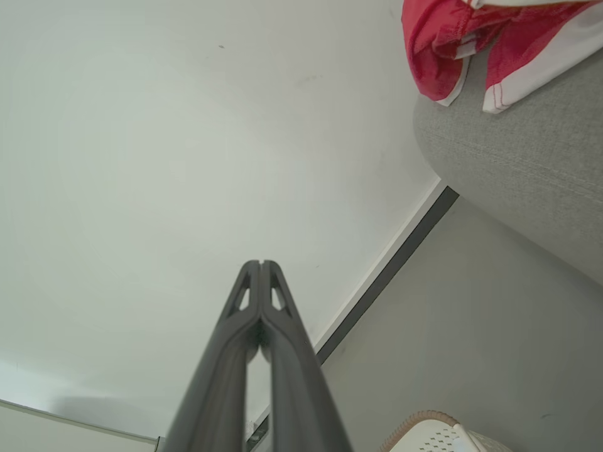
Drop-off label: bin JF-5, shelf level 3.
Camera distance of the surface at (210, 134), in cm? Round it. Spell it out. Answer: sixty centimetres
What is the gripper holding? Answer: Nothing.
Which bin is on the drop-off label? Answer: The label gives bin JF-5.
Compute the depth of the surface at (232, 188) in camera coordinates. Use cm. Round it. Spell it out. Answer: sixty-five centimetres
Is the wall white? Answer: Yes, the wall is white.
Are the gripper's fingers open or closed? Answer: The gripper's fingers are closed, with their tips together.
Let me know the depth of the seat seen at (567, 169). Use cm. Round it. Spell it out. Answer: twenty-one centimetres
